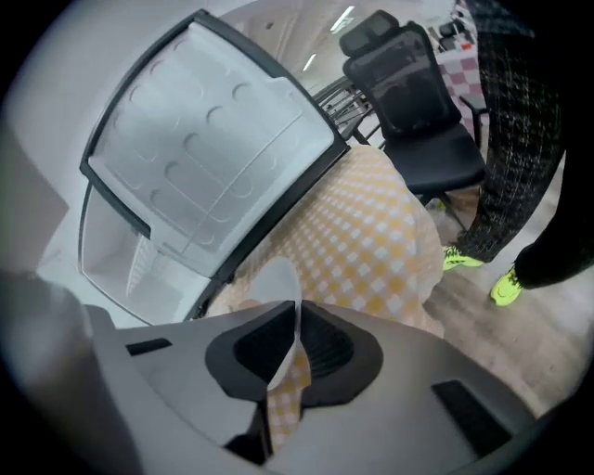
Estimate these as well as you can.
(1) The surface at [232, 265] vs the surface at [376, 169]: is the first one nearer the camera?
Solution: Nope.
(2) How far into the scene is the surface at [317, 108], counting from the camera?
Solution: 0.164 m.
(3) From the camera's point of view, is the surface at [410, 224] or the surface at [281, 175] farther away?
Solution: The surface at [281, 175].
